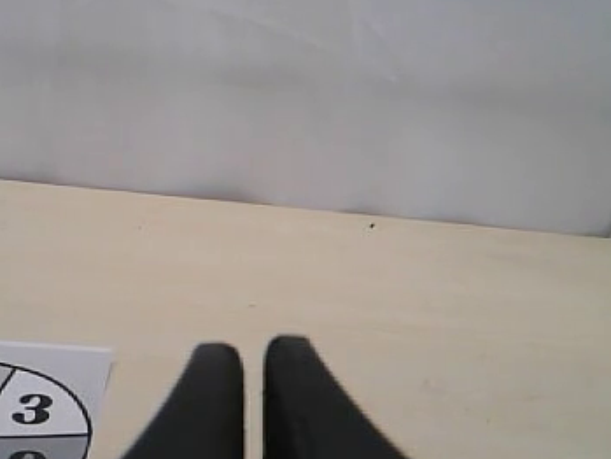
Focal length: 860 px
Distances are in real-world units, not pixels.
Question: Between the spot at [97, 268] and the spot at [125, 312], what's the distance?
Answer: I get 6.0 centimetres.

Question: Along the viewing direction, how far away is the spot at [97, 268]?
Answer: Somewhere near 59.2 centimetres.

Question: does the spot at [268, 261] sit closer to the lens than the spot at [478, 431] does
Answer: Nope

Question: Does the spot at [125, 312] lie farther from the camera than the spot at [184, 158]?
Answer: Nope

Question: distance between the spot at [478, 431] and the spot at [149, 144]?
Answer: It's about 35.7 centimetres.

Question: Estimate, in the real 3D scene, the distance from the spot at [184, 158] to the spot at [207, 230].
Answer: About 7.8 centimetres, straight-line.

